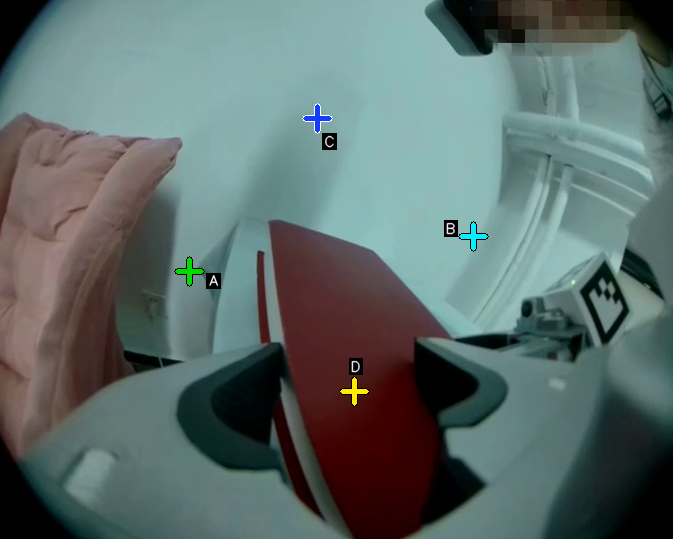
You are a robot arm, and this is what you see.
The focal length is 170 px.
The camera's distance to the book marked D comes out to 8 cm.
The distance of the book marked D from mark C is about 53 cm.
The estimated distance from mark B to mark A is 160 cm.
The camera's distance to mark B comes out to 106 cm.
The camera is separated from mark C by 35 cm.
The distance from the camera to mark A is 40 cm.
